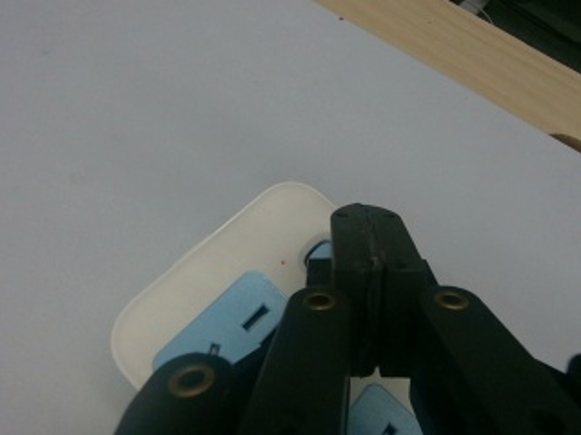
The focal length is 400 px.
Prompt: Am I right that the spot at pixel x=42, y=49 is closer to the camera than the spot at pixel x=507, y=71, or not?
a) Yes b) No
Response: a

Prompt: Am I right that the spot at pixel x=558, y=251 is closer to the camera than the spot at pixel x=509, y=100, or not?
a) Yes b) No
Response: a

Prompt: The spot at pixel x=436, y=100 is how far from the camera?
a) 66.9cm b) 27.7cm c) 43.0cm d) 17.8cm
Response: d

